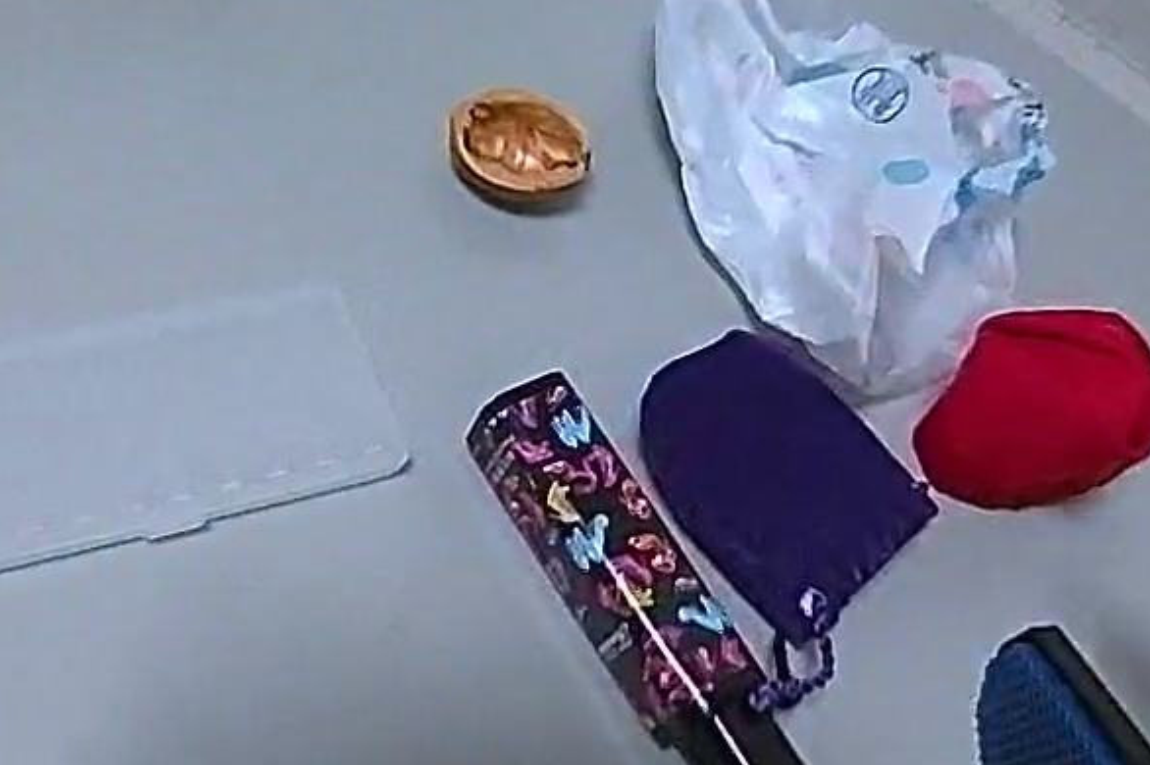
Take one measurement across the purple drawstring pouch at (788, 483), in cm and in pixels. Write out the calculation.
Actual size ≈ 7.1 cm
Edges: (719, 340), (847, 605)
Size in pixels = √((847 − 719)² + (605 − 340)²) = 294 px
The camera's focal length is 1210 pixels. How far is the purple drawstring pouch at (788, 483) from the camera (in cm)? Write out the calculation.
Depth = focal length × actual size / size in pixels = 1210 × 7.1 / 294 = 29.2 cm
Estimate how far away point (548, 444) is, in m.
0.26
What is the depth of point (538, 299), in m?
0.30
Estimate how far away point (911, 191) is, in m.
0.30
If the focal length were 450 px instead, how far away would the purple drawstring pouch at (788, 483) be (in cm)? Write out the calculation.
Depth = focal length × actual size / size in pixels = 450 × 7.1 / 294 = 10.9 cm
